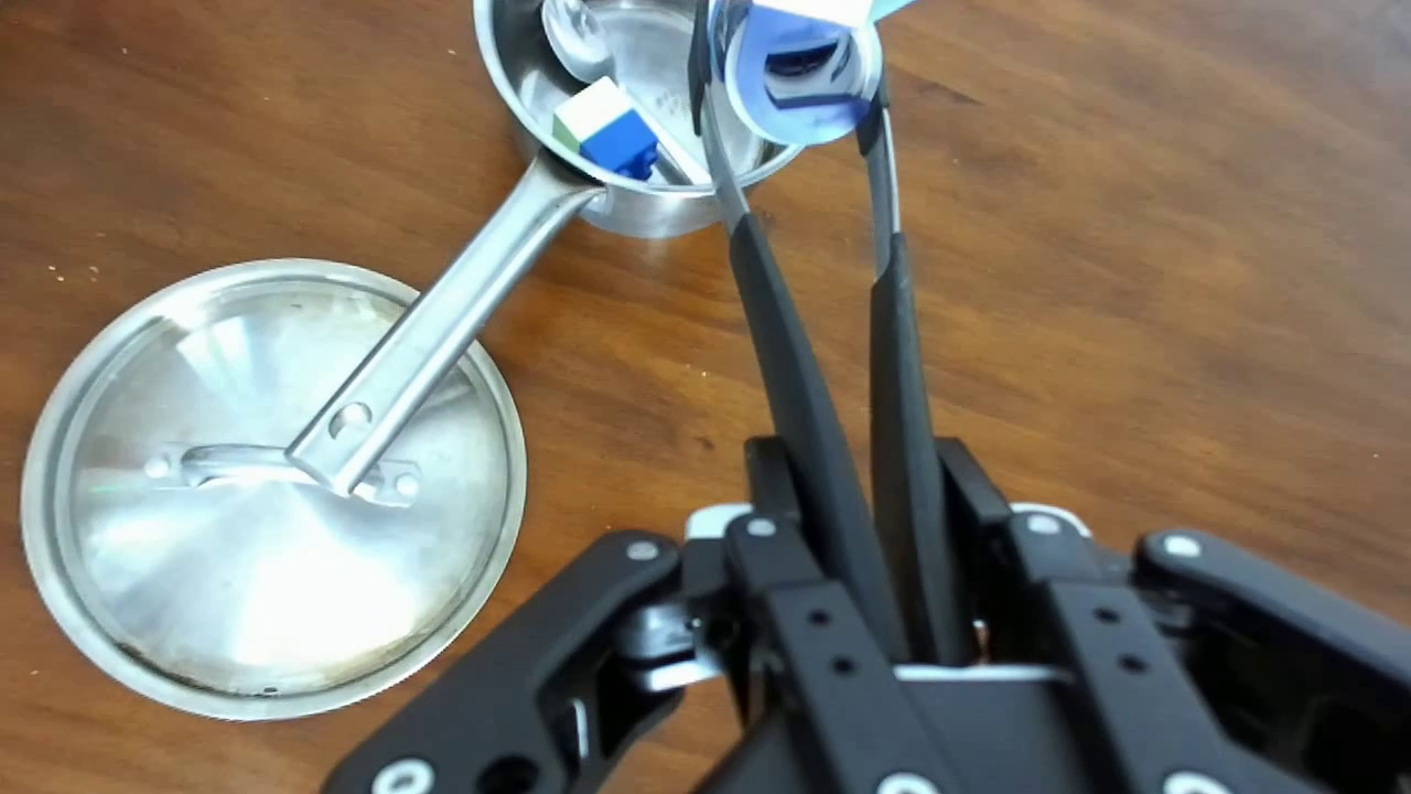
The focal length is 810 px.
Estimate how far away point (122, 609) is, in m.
0.323
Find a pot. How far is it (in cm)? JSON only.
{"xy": [655, 211], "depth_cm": 35.1}
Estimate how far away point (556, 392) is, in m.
0.380
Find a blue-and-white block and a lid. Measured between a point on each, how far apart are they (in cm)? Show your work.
Blue-and-white block: at (617, 138), depth ≈ 34.3 cm
Lid: at (276, 596), depth ≈ 33.7 cm
Offset in the image plane ≈ 23.9 cm
Depth offset = 34.3 − 33.7 = 0.6 cm
Total distance = √(offset in the image plane² + depth offset²) = √(23.9² + 0.6²) = 23.9 cm
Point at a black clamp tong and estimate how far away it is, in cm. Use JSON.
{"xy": [805, 381], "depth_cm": 15.3}
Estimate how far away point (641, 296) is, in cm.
39.9
